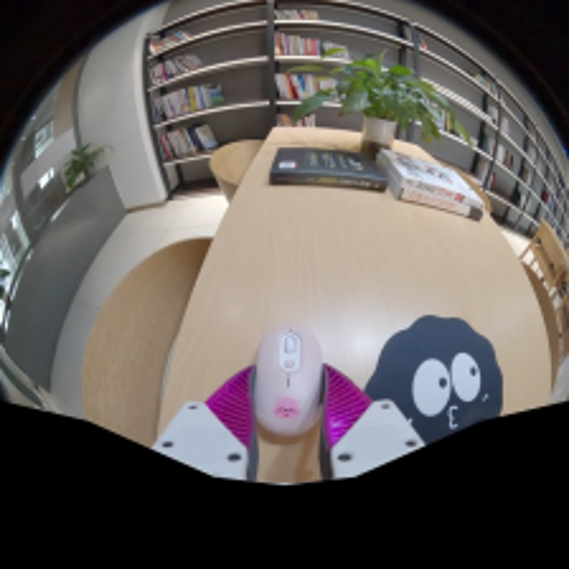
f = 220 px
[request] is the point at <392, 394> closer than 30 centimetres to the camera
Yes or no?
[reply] yes
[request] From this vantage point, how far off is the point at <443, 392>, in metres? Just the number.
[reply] 0.167
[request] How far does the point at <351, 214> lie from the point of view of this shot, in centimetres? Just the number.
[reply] 35.7
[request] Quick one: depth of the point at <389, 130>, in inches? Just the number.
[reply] 18.3
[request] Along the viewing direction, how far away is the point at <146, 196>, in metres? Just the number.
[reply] 1.801
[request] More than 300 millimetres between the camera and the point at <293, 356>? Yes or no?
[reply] no
